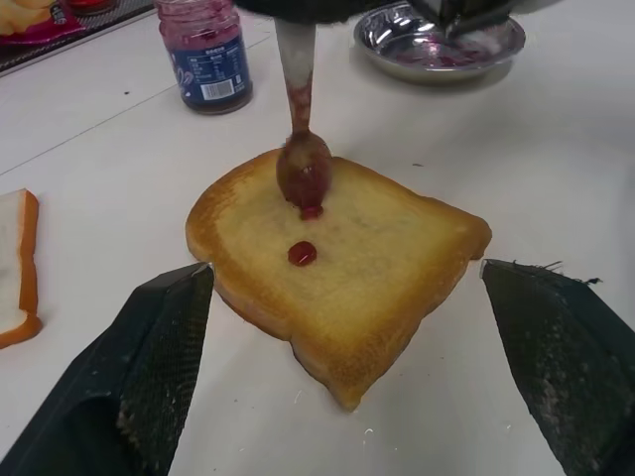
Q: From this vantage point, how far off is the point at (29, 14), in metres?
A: 0.387 metres.
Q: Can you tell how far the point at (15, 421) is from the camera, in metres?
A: It's roughly 0.167 metres from the lens.
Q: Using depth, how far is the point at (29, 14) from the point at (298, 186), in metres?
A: Somewhere around 0.397 metres.
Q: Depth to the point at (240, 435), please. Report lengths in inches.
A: Roughly 6.2 inches.
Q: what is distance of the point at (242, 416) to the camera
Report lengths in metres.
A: Around 0.163 metres.
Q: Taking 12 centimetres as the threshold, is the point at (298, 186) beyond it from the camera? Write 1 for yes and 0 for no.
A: 1
